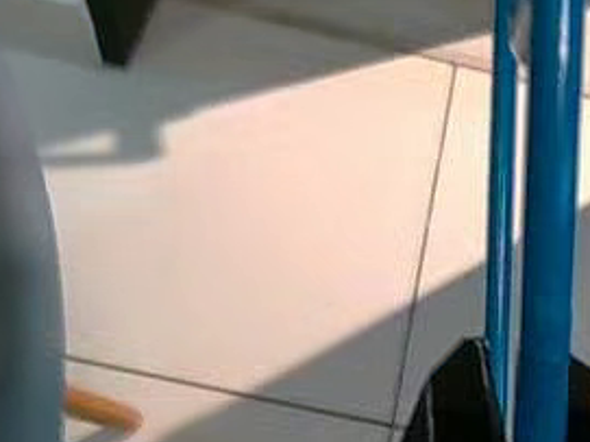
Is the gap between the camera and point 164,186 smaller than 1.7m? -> Yes
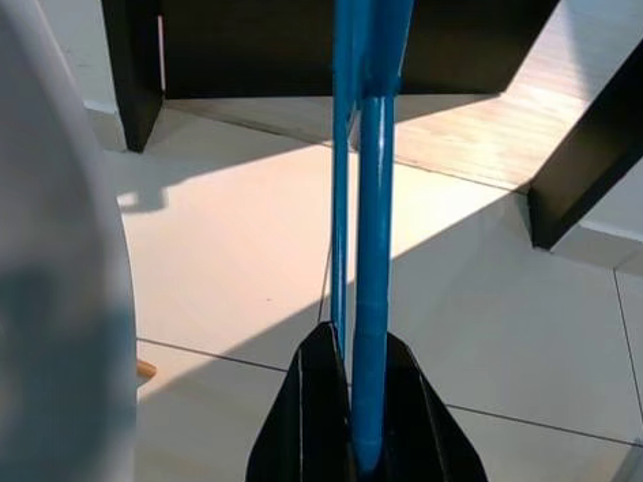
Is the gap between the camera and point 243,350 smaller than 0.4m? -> No
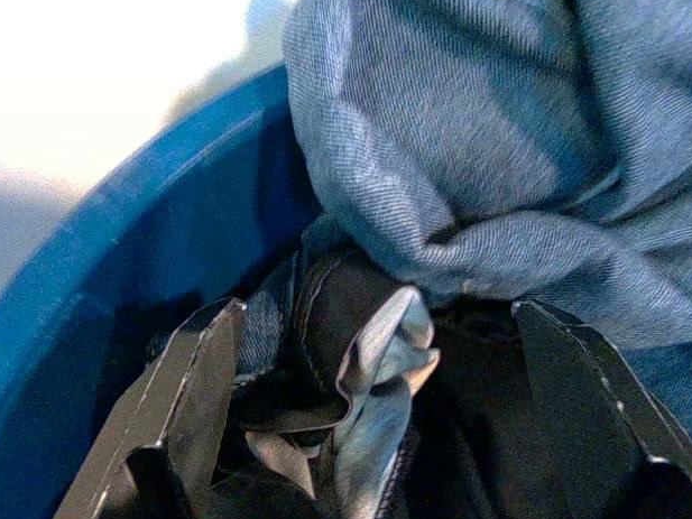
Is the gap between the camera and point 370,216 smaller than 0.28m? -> Yes
